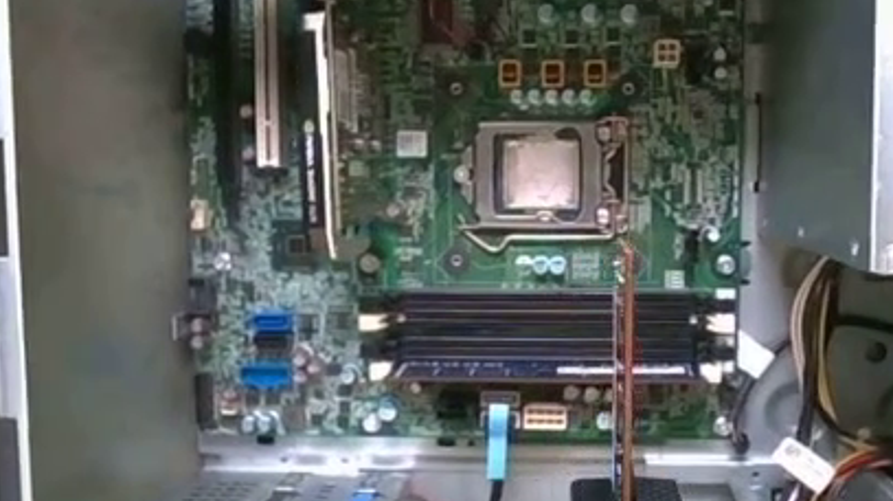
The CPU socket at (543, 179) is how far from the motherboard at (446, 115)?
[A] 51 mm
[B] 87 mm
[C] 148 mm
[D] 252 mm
[A] 51 mm

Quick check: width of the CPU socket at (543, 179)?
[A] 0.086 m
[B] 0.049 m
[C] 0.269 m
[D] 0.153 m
[B] 0.049 m

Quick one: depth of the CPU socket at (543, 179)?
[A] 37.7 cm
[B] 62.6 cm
[A] 37.7 cm

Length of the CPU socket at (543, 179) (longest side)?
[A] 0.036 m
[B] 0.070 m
[B] 0.070 m

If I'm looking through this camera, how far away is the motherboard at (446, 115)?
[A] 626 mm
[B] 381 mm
[B] 381 mm

